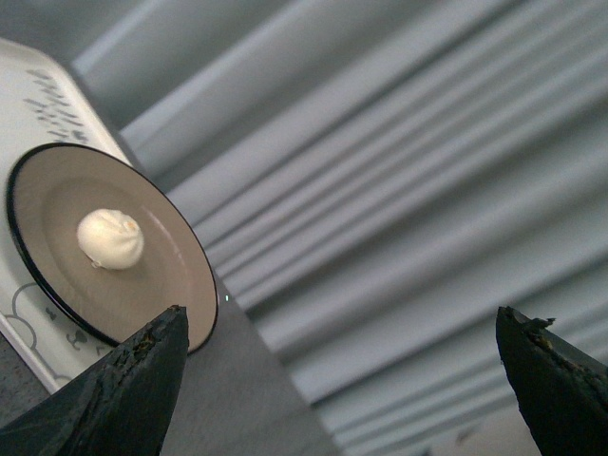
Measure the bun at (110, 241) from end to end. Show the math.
Real size ~ 5.2 cm
Edge pixels: (110, 210), (110, 269)
Size in pixels = 269 - 210 = 59 px
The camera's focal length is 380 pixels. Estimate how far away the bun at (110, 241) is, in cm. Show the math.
Distance = focal length * real size / size in pixels = 380 * 5.2 / 59 = 33.5 cm
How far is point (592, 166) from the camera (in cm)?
46.7
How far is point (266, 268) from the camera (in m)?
0.57
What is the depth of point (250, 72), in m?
0.50
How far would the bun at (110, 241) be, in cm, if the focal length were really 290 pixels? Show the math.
Distance = focal length * real size / size in pixels = 290 * 5.2 / 59 = 25.6 cm
